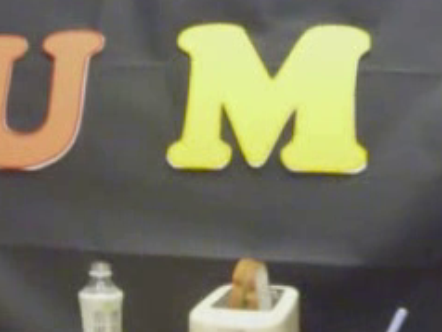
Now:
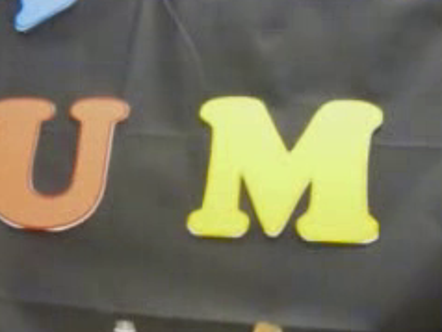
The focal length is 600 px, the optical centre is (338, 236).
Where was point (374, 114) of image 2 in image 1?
[361, 39]
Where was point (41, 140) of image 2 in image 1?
[14, 77]
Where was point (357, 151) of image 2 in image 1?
[344, 77]
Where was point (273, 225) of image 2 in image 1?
[257, 155]
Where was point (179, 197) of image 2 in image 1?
[158, 129]
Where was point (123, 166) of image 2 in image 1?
[99, 99]
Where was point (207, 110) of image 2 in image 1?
[185, 38]
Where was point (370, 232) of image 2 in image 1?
[358, 161]
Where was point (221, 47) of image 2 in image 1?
out of view
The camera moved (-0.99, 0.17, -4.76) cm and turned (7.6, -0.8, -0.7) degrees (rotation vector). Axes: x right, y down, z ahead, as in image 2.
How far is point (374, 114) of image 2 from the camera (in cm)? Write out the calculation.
Match in image 1: (361, 39)
Lens distortion: too large to triangulate
Depth by eye ≈ 110.6 cm
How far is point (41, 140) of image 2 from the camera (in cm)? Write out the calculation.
Match in image 1: (14, 77)
Lens distortion: too large to triangulate
Depth by eye ≈ 110.0 cm
